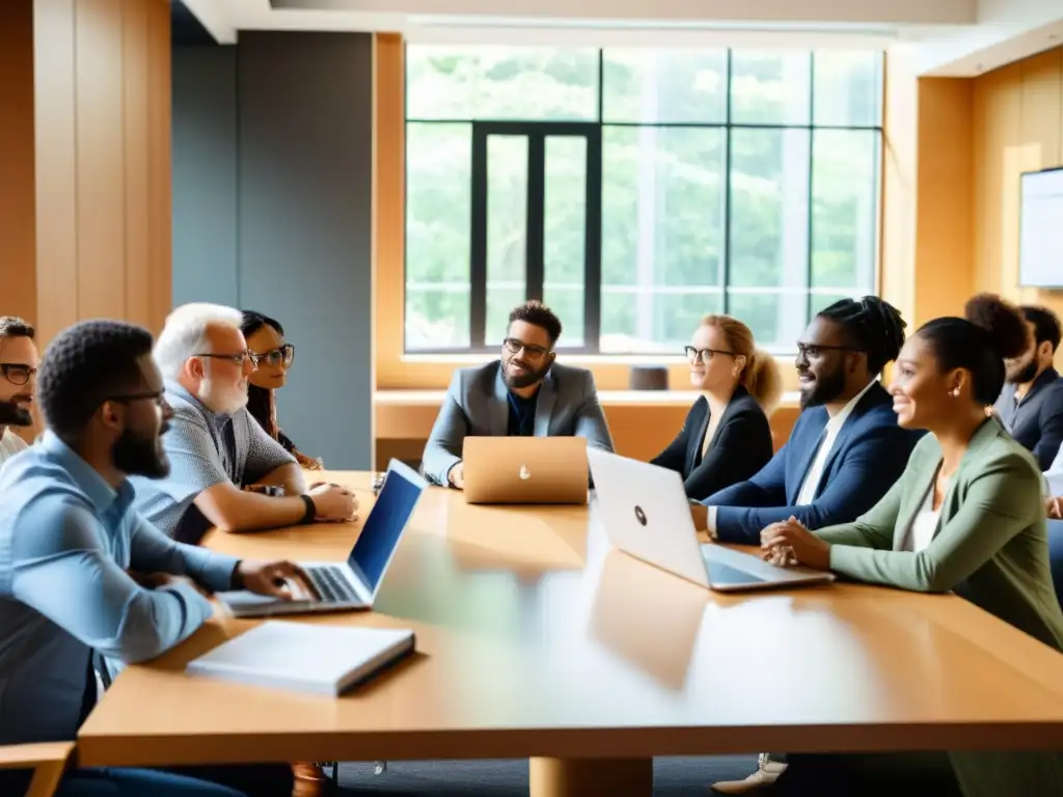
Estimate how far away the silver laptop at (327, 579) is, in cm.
227.9
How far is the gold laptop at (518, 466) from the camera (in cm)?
352.5
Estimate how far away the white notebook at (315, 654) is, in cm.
182.3
